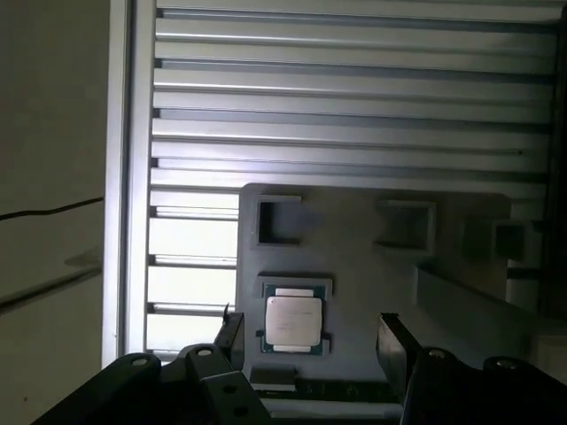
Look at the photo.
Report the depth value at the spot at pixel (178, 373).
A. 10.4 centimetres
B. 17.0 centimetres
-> A.
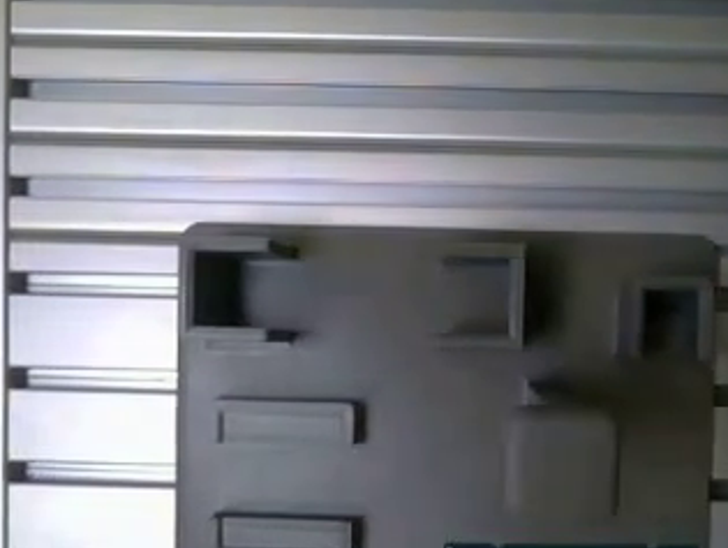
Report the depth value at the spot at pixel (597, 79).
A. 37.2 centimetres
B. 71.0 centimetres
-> A.
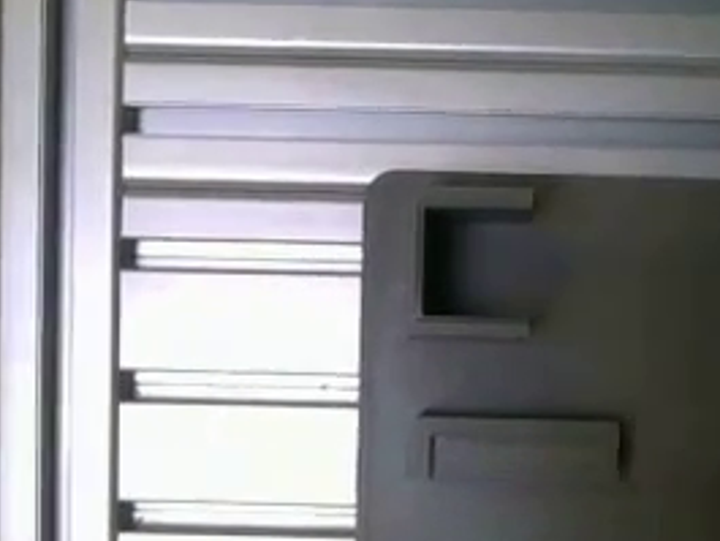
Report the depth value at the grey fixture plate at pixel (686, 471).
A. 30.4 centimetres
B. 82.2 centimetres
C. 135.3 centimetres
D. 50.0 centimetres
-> A.
